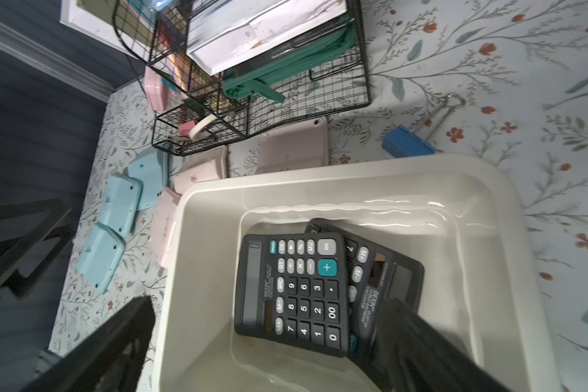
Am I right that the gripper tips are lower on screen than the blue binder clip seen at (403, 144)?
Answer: Yes.
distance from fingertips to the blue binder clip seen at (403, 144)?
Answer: 27.4 centimetres.
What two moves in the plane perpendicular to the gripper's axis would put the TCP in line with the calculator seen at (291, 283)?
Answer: Right by 2.7 centimetres, down by 16.0 centimetres.
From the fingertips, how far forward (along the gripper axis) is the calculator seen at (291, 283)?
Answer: 14.7 centimetres.
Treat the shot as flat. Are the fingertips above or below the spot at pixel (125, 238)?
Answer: Below.
